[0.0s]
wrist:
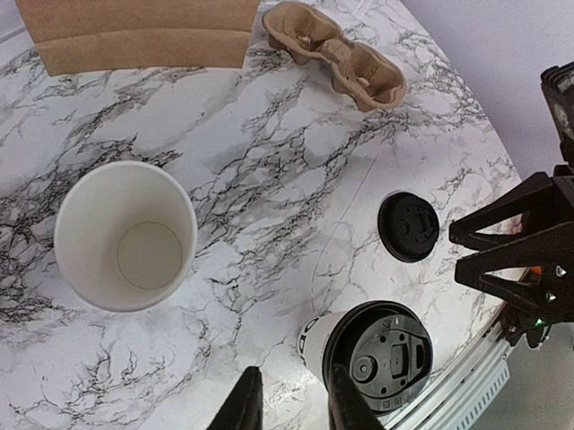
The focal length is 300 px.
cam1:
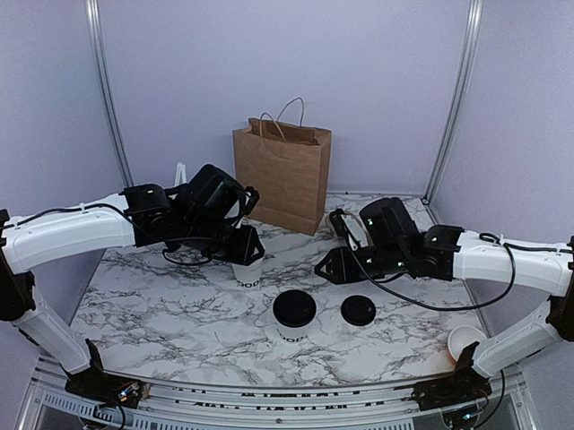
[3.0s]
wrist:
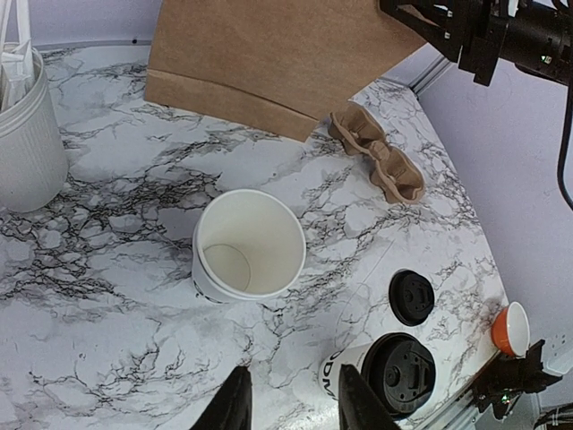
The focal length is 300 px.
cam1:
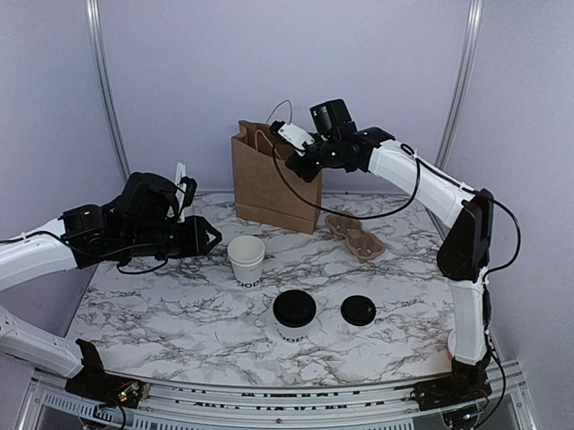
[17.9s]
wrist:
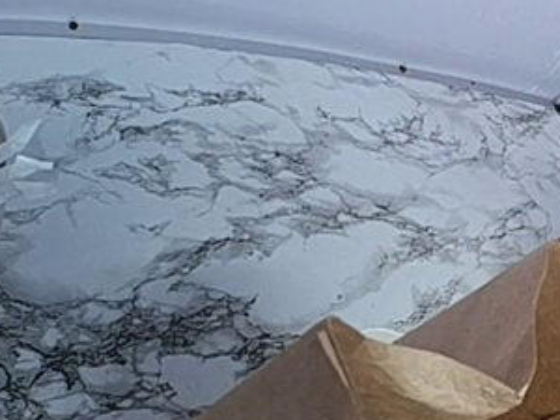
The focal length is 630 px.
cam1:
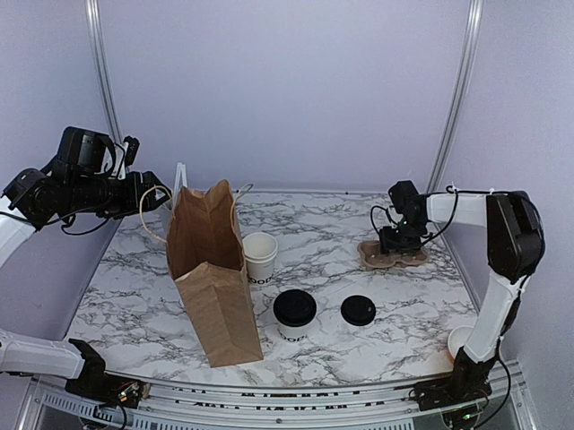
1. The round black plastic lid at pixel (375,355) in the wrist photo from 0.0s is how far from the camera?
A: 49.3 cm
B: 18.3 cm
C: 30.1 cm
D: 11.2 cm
B
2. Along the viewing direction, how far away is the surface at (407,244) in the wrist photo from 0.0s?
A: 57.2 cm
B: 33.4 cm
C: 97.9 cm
B
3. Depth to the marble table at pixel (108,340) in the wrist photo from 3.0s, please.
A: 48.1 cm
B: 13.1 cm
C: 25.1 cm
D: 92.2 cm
C
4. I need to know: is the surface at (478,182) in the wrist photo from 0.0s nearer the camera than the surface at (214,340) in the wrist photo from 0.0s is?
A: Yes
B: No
B
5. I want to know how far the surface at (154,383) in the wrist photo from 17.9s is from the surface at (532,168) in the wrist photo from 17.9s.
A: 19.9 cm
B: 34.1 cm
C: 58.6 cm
C
